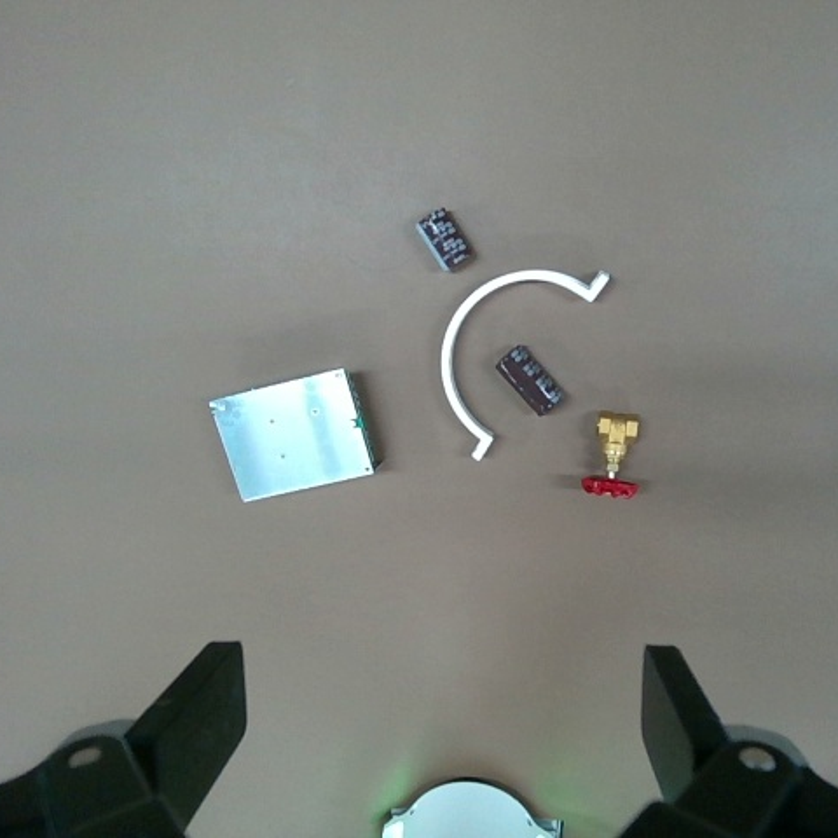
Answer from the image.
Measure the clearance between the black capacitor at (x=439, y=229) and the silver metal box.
Approximately 0.125 m

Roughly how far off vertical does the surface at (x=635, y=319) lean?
Approximately 90°

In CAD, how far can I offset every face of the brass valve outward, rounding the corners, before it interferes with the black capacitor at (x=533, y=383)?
Approximately 0.038 m

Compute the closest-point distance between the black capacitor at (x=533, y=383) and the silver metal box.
Approximately 0.127 m

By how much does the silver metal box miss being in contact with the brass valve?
Approximately 0.198 m

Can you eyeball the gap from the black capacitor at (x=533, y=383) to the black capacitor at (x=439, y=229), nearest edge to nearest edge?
Approximately 0.083 m

